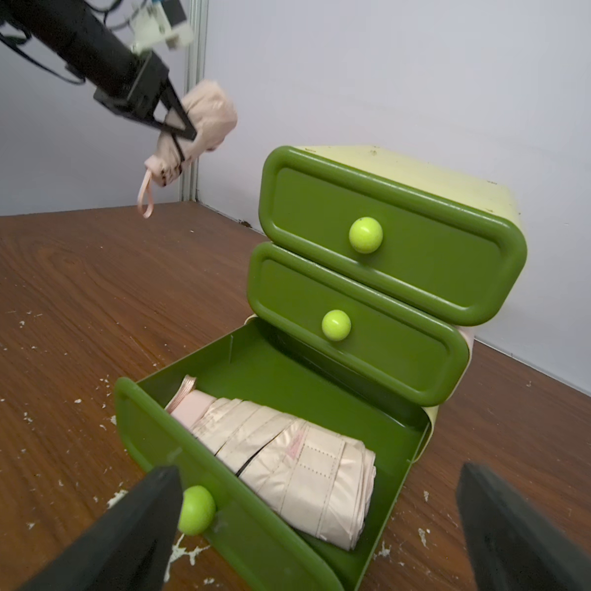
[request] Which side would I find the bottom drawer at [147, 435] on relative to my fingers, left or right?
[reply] Left
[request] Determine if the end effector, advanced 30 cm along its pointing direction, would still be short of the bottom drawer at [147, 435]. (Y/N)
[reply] N
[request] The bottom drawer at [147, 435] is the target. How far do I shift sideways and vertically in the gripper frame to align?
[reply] 11.5 cm left; 10.4 cm down
